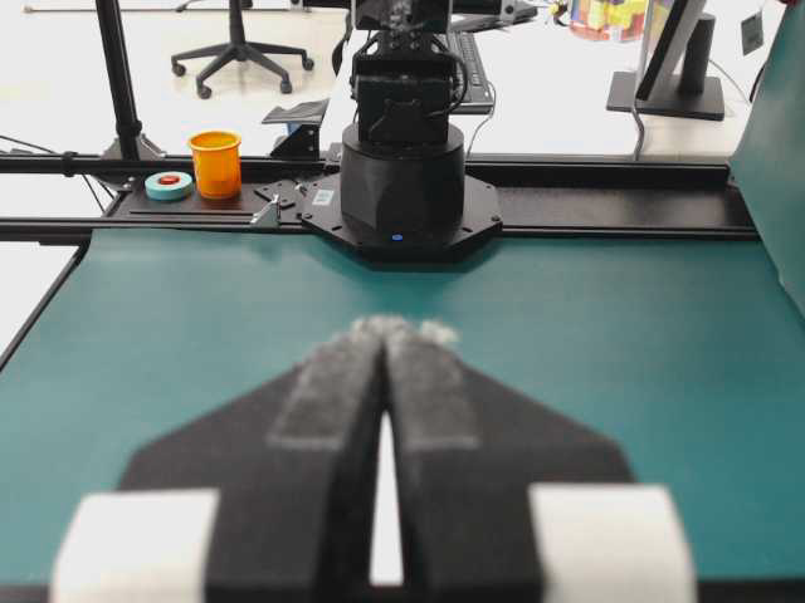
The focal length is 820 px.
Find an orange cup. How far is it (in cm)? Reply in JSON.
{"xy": [216, 160], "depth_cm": 87.3}
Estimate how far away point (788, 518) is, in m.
0.50
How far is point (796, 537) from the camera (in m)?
0.49
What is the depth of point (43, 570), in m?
0.46
